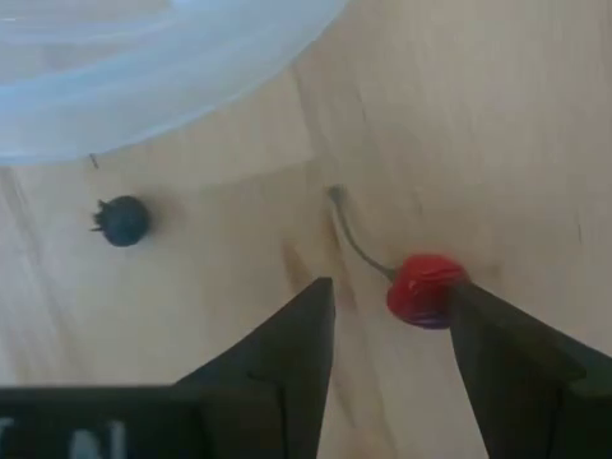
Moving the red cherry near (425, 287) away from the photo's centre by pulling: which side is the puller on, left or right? right
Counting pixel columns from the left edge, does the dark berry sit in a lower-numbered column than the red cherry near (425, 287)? yes
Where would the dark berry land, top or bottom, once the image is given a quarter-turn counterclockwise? bottom
